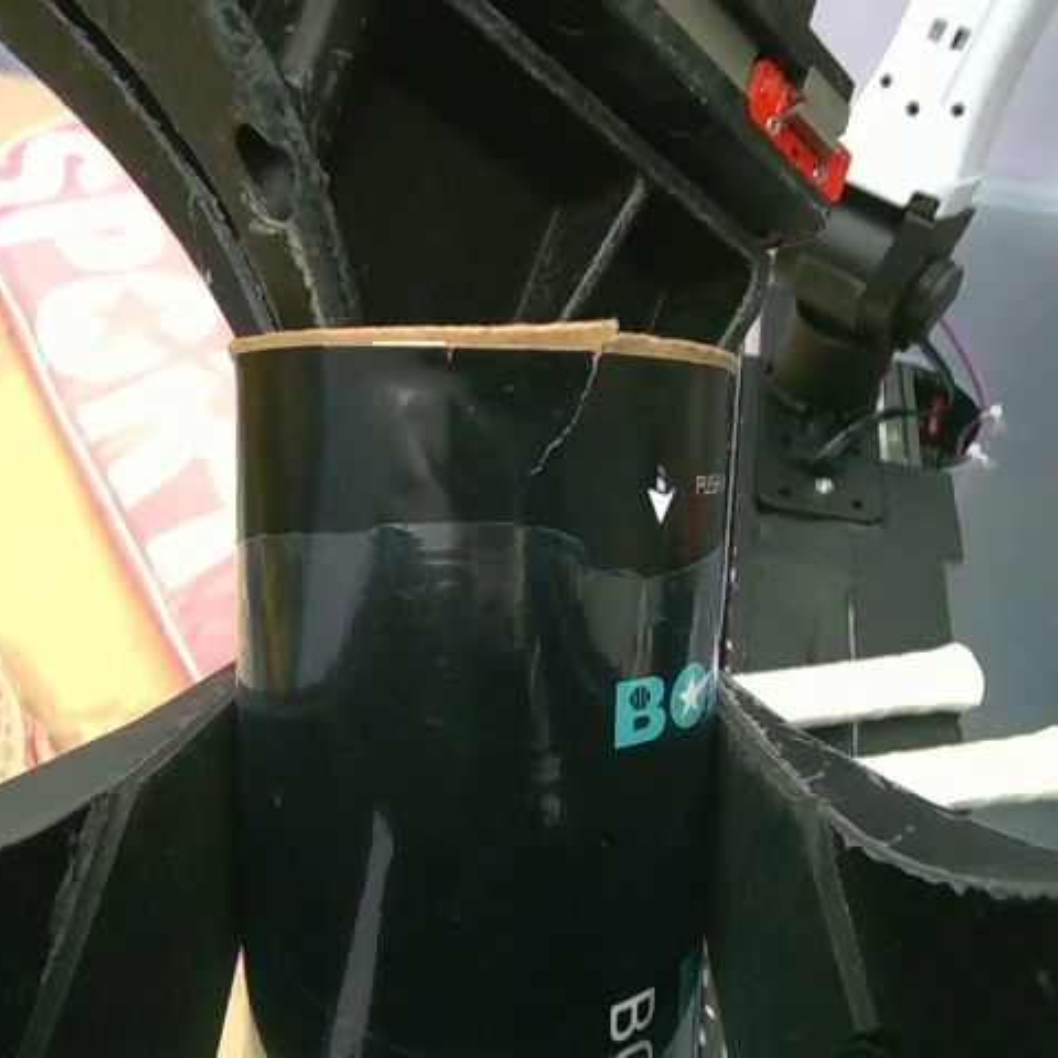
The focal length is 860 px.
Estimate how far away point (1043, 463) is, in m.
0.502
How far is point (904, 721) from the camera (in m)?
0.397
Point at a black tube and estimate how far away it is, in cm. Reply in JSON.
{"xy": [481, 512], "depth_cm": 8.9}
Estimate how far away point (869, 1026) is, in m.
0.067
